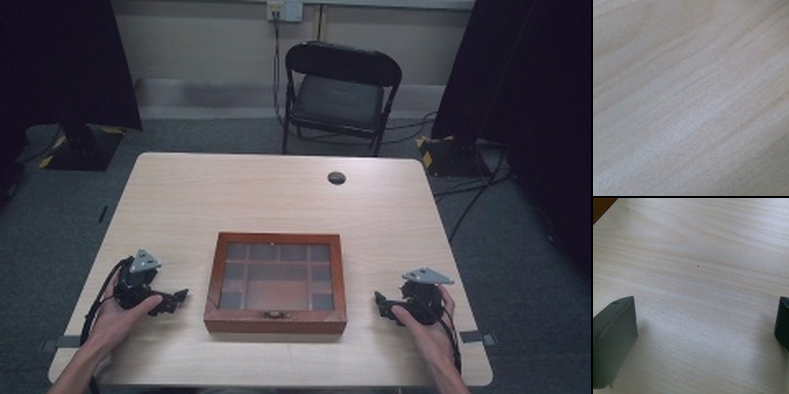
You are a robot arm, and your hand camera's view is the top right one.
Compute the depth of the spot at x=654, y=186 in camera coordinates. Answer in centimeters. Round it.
Roughly 10 centimeters from the viewpoint.
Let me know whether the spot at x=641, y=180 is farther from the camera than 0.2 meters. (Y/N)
N
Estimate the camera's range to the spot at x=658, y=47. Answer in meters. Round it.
Its depth is about 0.12 meters.
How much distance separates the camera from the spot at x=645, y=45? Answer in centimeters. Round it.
About 12 centimeters.
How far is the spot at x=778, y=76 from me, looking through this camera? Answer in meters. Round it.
I'd estimate 0.12 meters.
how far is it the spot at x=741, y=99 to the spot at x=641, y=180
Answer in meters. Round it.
That's roughly 0.05 meters.
